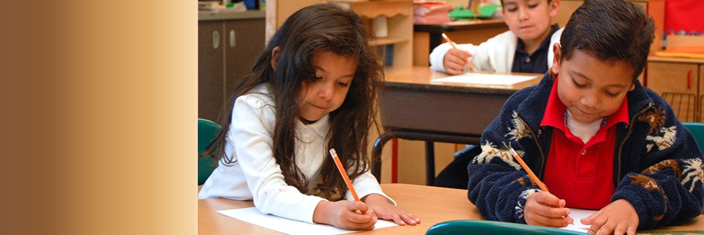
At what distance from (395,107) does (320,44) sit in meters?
1.10

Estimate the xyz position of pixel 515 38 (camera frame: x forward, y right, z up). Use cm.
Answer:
(245, 68, 33)

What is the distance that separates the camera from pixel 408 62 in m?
3.10

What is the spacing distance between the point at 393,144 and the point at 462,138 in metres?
1.12

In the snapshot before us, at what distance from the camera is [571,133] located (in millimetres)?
1041

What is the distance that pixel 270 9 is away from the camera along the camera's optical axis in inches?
89.5

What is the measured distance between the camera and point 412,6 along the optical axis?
3.04 meters

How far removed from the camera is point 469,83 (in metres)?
2.07

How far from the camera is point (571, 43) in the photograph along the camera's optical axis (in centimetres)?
98

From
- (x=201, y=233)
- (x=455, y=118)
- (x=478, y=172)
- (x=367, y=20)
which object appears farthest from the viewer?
(x=367, y=20)

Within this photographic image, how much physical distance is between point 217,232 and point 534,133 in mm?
562

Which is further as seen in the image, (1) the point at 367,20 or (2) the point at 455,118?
(1) the point at 367,20

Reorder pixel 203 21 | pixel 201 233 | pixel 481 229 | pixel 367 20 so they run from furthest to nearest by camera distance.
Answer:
pixel 203 21 > pixel 367 20 > pixel 201 233 > pixel 481 229

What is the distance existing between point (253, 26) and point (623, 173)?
292 centimetres

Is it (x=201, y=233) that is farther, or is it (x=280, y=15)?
(x=280, y=15)

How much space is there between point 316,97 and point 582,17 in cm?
48

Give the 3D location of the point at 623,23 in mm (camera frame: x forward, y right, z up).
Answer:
(941, 430, 149)

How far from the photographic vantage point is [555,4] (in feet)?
7.98

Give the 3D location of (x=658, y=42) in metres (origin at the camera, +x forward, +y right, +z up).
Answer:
(4.08, 2.11, 0.51)

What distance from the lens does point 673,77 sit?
145 inches

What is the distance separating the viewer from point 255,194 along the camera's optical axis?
39.7 inches

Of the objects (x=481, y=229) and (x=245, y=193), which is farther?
(x=245, y=193)

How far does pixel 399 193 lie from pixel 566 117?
1.11 ft
